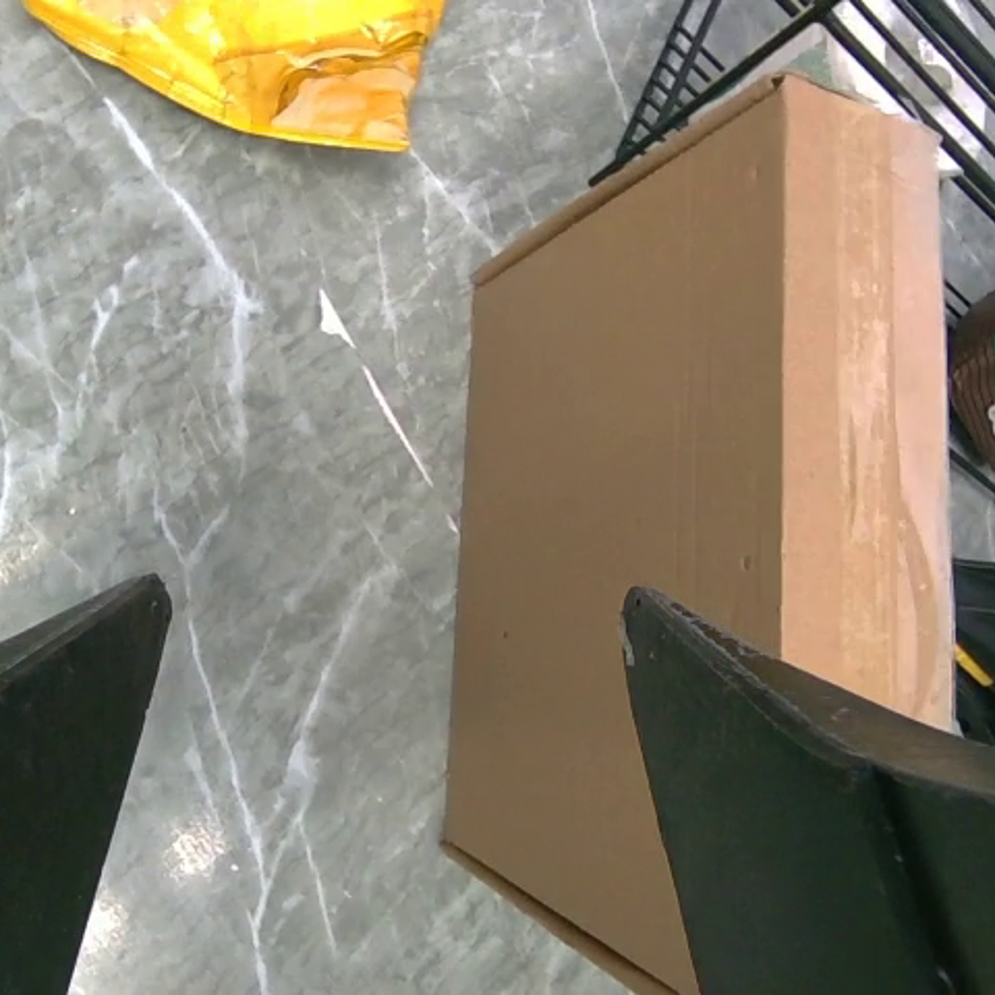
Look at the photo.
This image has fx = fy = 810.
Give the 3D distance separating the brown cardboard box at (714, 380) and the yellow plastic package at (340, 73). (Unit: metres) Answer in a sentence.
I get 0.214 m.

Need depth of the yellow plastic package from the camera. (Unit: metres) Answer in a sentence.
The camera is 0.339 m from the yellow plastic package.

